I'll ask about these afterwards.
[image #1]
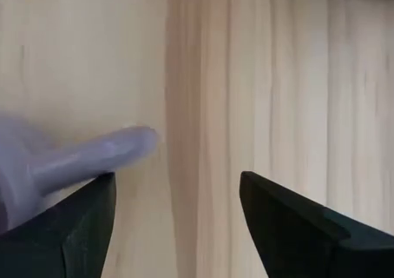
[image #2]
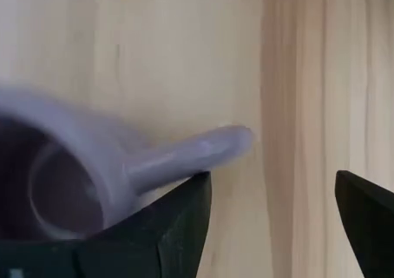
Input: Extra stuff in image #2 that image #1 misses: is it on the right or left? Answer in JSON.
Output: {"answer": "left"}
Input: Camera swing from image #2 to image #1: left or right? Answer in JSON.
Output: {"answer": "right"}
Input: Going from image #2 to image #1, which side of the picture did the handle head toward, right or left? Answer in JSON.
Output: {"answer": "left"}
